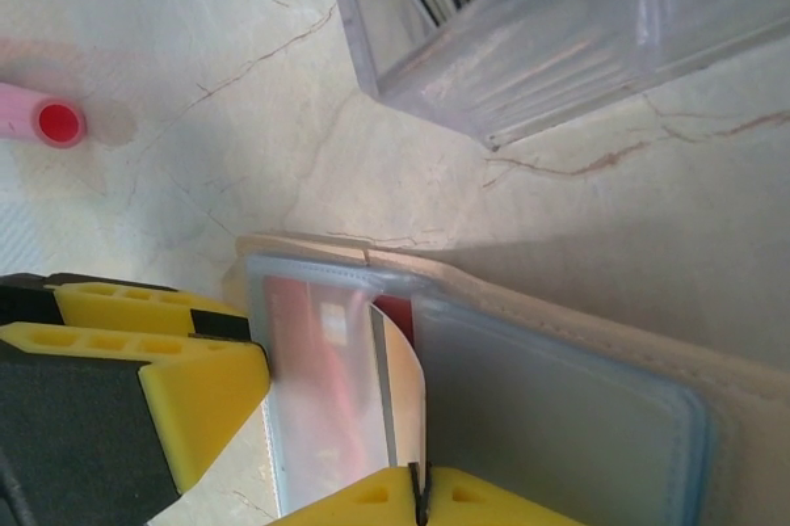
Q1. Switching sharp focus from the thin pale credit card @ (404, 394) to the pink tube @ (40, 117), should the focus distance move farther or nearer?
A1. farther

Q2. If the arm must stay on the far side of the thin pale credit card @ (404, 394) from the pink tube @ (40, 117), which side of the thin pale credit card @ (404, 394) should it be on, right or left?
A2. right

Q3. Along the image's horizontal, which way should someone push the pink tube @ (40, 117) to move it toward the thin pale credit card @ (404, 394), left or right?
A3. right

Q4. Zoomed in at the top of this image and scrolling down, which of the pink tube @ (40, 117) or the thin pale credit card @ (404, 394) comes into view first?
A4. the pink tube

